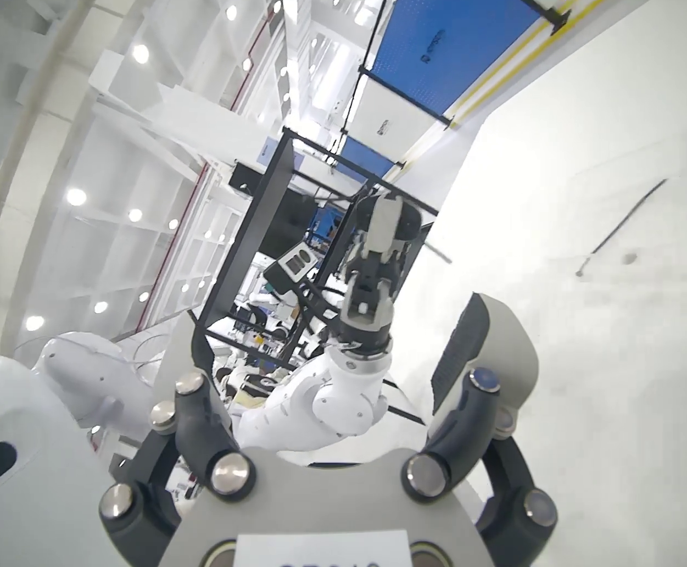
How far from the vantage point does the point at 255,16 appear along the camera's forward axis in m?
3.754

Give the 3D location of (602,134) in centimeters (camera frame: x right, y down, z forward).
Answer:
(28.5, -16.5, 27.1)

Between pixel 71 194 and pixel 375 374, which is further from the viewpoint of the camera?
pixel 71 194

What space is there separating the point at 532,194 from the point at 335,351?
0.327 metres

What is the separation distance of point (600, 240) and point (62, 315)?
481.6 centimetres

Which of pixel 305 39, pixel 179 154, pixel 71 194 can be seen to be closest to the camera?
pixel 71 194

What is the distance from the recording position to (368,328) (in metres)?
0.255

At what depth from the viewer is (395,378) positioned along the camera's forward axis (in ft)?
1.496

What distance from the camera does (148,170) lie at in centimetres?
356.9

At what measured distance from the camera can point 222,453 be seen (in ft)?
0.203

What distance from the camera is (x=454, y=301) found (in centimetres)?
39.7

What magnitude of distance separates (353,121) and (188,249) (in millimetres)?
3687

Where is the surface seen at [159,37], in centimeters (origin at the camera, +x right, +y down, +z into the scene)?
(-206.6, -277.1, 268.0)

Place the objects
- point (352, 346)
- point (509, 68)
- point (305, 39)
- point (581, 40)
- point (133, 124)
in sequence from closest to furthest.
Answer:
point (352, 346)
point (581, 40)
point (509, 68)
point (133, 124)
point (305, 39)

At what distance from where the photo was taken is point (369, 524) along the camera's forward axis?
4.9cm

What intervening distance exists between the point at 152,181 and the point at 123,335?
2.739 meters

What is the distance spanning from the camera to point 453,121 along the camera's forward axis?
2.652 meters

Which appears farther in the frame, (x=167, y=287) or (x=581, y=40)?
(x=167, y=287)

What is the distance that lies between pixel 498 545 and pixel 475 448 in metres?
0.021

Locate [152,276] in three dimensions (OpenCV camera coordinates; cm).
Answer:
(-348.1, -7.3, 462.6)

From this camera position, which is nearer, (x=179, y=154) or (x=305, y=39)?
(x=179, y=154)

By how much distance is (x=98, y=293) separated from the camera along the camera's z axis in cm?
357.1

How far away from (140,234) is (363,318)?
4.916 metres
